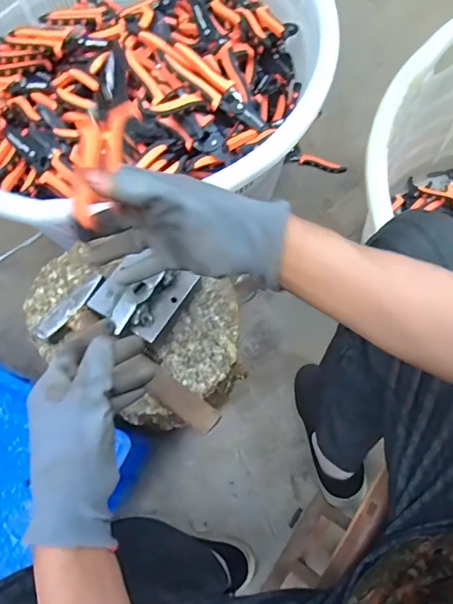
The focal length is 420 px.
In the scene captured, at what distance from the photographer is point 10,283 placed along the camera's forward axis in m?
0.865

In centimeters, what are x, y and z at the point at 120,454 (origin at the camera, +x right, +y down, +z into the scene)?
(-14.1, 20.7, 57.1)

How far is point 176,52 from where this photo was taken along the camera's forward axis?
60.5 cm

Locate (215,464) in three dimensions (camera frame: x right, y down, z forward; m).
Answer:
(-0.018, 0.288, 0.737)

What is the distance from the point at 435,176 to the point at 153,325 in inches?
29.94

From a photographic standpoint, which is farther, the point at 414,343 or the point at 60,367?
the point at 60,367

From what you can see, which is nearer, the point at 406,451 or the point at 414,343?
the point at 414,343

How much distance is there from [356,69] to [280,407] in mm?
830

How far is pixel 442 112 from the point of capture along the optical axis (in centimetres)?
72.9

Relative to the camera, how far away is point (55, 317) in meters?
0.460

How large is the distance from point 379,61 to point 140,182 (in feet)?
3.270

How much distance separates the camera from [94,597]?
0.869ft

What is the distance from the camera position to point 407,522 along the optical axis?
0.405 m

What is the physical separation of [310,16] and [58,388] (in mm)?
659

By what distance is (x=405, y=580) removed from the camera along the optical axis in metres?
0.329

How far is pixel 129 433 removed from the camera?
2.265 ft

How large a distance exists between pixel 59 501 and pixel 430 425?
325 mm

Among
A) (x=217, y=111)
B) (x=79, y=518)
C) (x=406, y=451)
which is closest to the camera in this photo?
(x=79, y=518)

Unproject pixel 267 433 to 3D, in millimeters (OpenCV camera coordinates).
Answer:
(74, 238, 745)

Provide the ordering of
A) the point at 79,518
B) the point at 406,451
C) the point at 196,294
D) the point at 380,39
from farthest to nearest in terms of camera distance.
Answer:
1. the point at 380,39
2. the point at 196,294
3. the point at 406,451
4. the point at 79,518

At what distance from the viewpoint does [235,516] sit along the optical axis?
0.705 m

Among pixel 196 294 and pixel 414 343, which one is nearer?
pixel 414 343

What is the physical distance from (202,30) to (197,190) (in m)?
0.471
